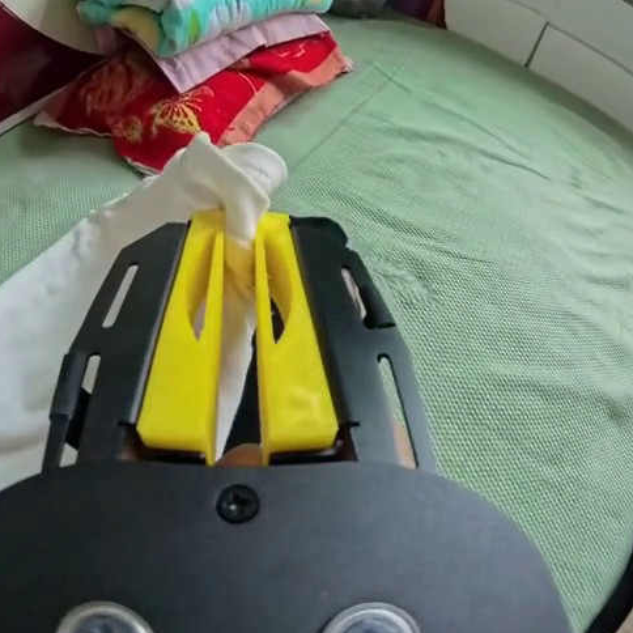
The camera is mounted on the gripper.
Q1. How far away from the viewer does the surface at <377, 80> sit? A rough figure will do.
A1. 88 centimeters or so.

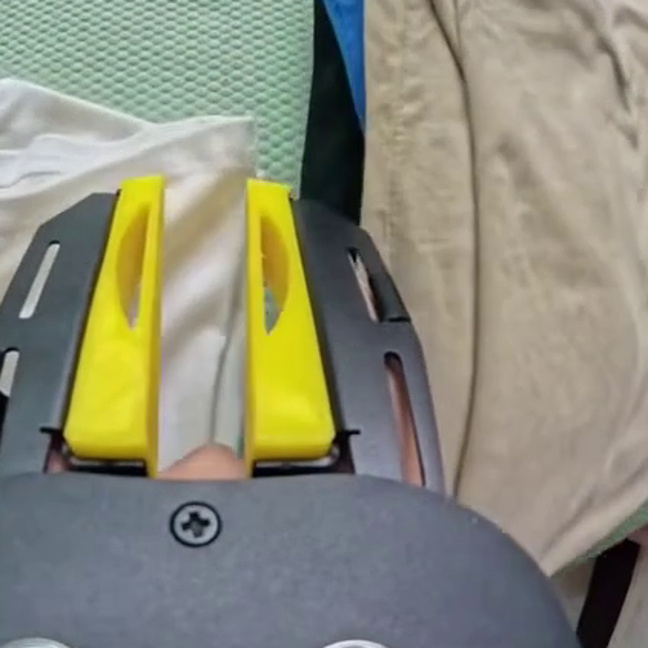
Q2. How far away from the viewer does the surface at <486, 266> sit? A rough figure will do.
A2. 16 centimeters or so.

